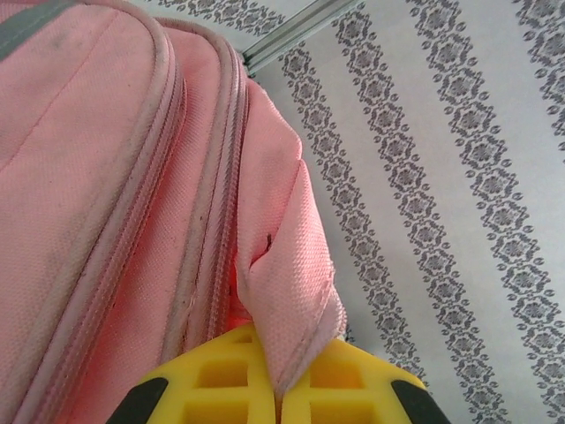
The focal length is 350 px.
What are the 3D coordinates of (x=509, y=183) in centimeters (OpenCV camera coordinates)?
(39.9, -5.0, 59.4)

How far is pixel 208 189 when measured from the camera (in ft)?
0.322

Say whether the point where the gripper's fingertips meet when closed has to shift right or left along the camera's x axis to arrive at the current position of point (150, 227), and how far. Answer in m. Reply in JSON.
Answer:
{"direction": "left", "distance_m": 0.039}

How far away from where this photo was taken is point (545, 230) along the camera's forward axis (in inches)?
23.00

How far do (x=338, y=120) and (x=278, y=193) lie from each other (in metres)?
0.681

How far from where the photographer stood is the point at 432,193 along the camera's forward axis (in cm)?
66.4

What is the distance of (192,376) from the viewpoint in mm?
65

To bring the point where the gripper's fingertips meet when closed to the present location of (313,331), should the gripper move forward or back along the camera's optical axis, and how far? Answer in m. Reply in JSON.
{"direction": "back", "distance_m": 0.026}

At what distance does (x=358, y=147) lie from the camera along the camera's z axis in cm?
71.8

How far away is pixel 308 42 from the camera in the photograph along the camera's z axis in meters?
0.724

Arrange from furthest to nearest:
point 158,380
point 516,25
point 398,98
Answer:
point 398,98, point 516,25, point 158,380

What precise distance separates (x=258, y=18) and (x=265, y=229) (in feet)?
2.222

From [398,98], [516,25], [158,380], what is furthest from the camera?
[398,98]

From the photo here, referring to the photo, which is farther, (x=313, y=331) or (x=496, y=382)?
(x=496, y=382)

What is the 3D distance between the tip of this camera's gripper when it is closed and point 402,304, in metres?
0.724

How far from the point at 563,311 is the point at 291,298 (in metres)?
0.742

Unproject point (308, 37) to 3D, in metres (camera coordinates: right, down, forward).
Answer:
(0.062, -0.365, 0.720)

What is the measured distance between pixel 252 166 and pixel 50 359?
6.5 centimetres

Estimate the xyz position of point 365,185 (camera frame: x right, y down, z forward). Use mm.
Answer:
(182, -57, 728)

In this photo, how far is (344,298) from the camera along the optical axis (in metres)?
0.813

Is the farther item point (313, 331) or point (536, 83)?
point (536, 83)

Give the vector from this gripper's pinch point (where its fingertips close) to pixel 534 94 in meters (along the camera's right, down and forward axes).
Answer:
(0.406, -0.223, 0.454)

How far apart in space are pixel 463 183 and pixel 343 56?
33.7cm

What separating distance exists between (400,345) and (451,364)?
106mm

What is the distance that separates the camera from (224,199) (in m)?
0.096

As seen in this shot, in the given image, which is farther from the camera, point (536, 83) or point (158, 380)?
point (536, 83)

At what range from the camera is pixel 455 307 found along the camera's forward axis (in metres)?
0.691
